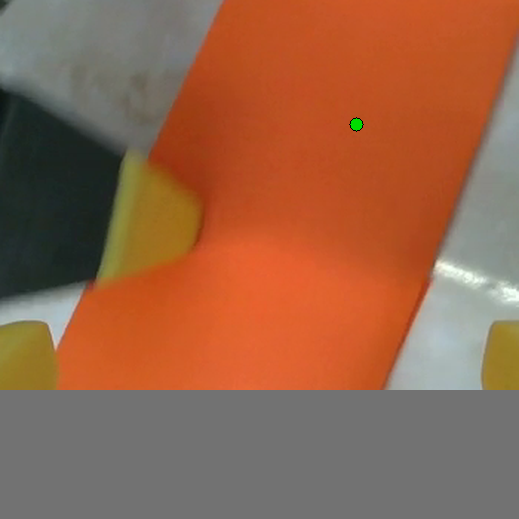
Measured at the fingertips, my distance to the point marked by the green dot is 11 cm.
